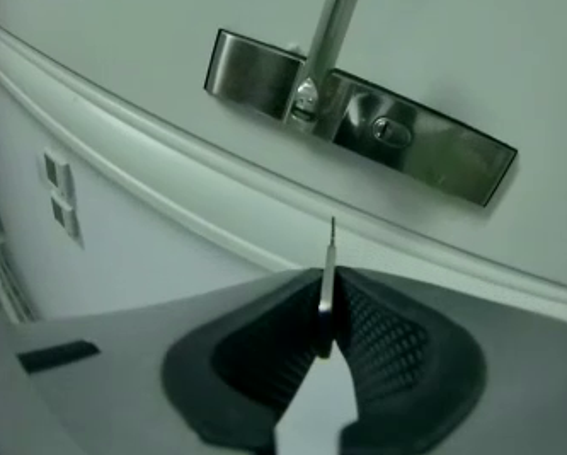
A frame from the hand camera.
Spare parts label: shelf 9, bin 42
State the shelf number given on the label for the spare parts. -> Shelf 9
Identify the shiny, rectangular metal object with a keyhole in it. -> It is a door's lock plate with a handle attached.
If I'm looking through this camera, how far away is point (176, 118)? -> 29.2cm
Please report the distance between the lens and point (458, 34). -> 14.6cm
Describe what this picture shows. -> A gripper with black textured pads holds what looks like a key seen edge-on, in front of a pale door with a shiny metal handle and lock plate.
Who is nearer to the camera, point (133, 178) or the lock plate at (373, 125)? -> The lock plate at (373, 125)
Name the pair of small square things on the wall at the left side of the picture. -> They look like two light switches or wall sockets.
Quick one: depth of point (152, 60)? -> 26.2cm
